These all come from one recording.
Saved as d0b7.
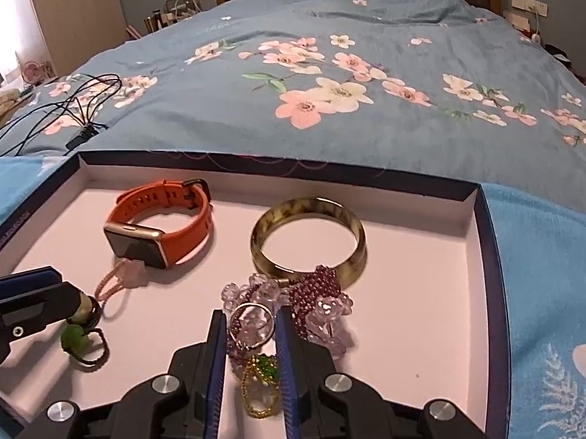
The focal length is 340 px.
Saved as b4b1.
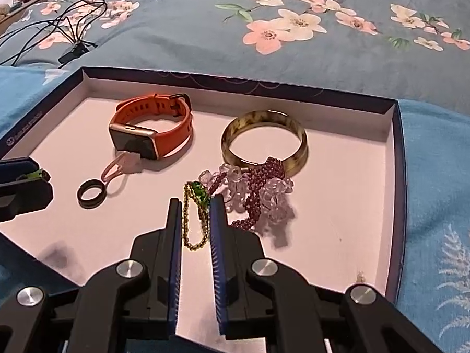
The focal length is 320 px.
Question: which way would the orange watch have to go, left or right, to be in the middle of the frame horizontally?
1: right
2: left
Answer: 1

